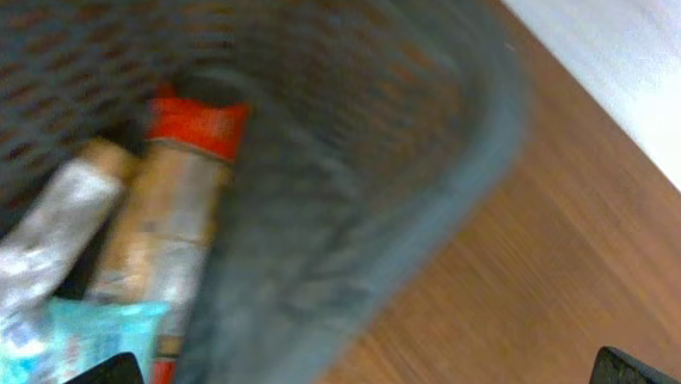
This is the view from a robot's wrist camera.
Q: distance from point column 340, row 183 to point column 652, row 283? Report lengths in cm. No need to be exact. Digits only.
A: 40
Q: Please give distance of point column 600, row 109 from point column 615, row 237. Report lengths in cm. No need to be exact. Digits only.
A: 17
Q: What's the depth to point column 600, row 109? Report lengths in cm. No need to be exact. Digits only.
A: 58
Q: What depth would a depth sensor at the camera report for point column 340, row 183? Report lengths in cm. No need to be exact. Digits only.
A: 47
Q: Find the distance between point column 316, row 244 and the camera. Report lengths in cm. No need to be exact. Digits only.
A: 45
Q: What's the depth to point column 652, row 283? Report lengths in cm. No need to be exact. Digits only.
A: 52
